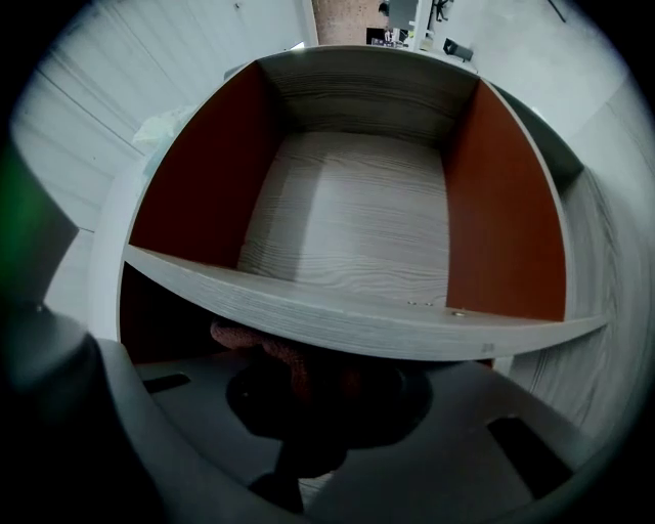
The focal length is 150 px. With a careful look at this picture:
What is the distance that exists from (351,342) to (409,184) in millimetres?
218

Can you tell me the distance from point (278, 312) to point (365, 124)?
27.5 cm

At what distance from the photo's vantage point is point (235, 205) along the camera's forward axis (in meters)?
0.17

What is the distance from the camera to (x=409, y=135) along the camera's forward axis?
189mm

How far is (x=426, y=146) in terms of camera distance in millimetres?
197

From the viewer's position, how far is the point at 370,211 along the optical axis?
18.8cm

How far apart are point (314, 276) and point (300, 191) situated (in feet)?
0.39

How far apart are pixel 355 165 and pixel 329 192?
0.198 feet

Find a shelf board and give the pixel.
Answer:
[337, 307]

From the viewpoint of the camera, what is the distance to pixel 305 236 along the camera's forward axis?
0.19 m

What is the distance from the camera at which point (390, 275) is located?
0.17m

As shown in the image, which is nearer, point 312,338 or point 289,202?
point 312,338

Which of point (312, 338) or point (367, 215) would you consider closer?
point (312, 338)

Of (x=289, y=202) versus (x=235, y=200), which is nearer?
(x=235, y=200)

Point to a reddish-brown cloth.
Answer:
(261, 348)

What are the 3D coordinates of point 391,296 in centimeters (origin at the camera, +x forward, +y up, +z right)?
(16.8, -4.5, 7.3)

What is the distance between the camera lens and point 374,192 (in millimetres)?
191

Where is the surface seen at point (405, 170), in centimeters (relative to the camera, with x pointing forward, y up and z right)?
(19.3, 12.6, 11.2)

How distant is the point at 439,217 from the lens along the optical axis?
17.7cm
